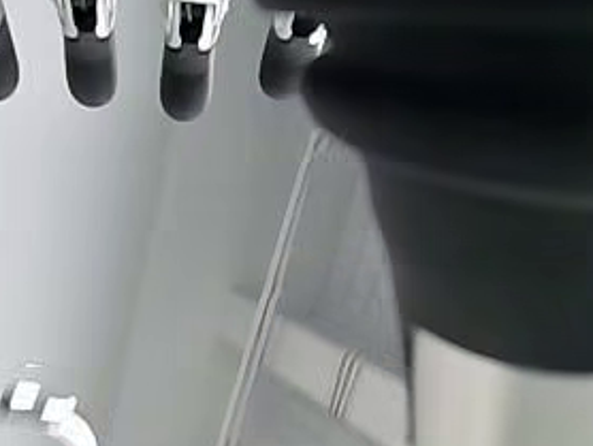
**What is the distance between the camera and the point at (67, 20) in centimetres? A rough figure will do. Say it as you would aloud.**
Sixteen centimetres

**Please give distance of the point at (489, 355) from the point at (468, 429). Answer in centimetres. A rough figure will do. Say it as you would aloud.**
One centimetre

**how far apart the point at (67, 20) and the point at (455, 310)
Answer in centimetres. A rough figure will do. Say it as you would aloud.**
Thirteen centimetres

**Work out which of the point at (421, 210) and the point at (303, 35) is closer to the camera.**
The point at (421, 210)

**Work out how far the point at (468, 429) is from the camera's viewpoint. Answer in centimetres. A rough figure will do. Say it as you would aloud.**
Seven centimetres

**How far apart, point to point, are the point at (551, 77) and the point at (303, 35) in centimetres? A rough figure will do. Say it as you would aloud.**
Twelve centimetres

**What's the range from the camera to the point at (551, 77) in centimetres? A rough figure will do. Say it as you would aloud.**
Five centimetres

